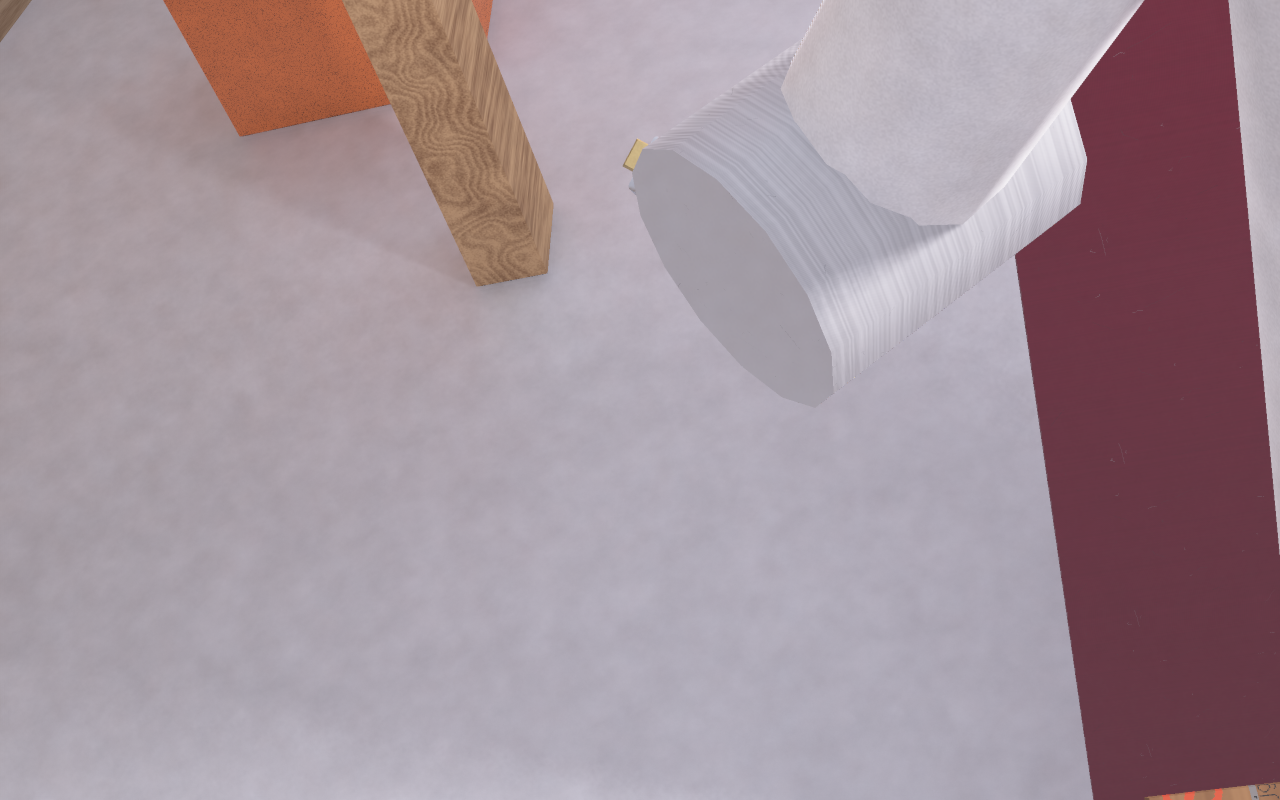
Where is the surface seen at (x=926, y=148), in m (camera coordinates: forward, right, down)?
(0.352, 0.061, -0.054)

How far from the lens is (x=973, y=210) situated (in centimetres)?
37.6

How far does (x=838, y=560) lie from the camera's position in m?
1.763

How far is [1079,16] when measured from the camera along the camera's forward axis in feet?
1.044

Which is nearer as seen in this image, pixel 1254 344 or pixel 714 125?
pixel 714 125

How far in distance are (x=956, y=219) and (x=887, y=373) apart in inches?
61.60

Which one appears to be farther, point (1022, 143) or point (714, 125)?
point (714, 125)

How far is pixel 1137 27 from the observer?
82.5 cm

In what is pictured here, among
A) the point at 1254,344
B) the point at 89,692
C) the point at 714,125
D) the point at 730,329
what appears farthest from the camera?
the point at 89,692

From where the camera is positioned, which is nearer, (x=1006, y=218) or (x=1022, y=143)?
(x=1022, y=143)

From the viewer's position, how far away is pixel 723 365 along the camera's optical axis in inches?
79.04

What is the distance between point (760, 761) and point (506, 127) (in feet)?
3.012

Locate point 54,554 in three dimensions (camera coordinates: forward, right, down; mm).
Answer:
(2102, -749, 198)

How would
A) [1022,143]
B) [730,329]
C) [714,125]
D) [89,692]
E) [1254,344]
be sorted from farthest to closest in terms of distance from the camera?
[89,692] > [1254,344] > [730,329] > [714,125] > [1022,143]

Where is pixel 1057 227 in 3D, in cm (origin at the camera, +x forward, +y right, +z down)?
(92.2, 23.4, -9.7)

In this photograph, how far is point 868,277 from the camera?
37.1 centimetres

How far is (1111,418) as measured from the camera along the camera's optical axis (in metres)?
1.037

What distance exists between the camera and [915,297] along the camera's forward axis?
0.382 metres

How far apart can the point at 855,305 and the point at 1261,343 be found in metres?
0.092

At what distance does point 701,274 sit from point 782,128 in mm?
53

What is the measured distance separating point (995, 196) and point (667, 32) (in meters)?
2.202

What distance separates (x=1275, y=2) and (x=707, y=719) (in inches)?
56.44

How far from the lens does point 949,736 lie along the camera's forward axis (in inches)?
62.48
